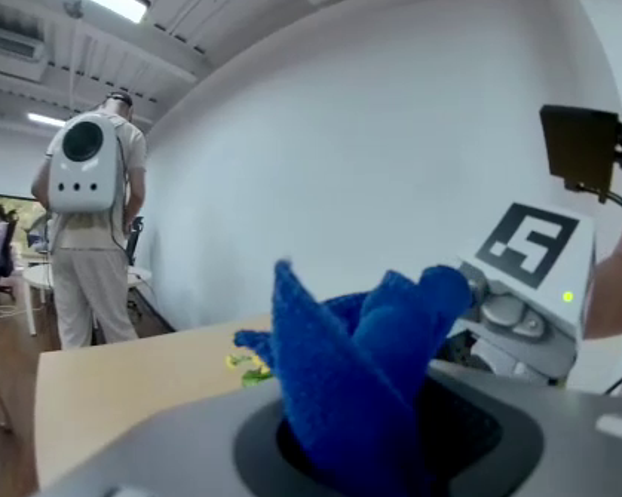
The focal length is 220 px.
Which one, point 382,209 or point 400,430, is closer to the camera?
point 400,430

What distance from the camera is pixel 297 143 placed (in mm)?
1172

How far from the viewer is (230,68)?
171.4 cm

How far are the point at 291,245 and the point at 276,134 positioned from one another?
67.3cm

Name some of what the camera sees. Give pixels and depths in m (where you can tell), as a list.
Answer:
- bunched blue cloth (357, 374): 0.058 m
- white backpack (83, 178)

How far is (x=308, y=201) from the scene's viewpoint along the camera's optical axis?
1111 millimetres

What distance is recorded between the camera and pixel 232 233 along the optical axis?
1480 millimetres

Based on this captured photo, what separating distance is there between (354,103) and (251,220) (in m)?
0.861

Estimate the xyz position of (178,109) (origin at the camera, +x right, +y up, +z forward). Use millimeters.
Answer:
(-1602, 1577, 2309)

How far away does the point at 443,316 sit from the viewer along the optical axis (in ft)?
0.253

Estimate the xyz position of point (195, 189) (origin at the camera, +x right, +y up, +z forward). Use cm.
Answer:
(-97.9, 48.6, 183.8)

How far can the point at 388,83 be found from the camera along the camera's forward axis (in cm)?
86.4

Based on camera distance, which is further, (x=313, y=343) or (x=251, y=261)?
(x=251, y=261)

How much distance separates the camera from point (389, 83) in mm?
859

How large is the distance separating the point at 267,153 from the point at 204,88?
4.922ft

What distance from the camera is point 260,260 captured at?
1310 millimetres

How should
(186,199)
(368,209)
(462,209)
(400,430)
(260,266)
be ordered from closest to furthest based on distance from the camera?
(400,430) < (462,209) < (368,209) < (260,266) < (186,199)

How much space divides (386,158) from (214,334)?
0.997 meters
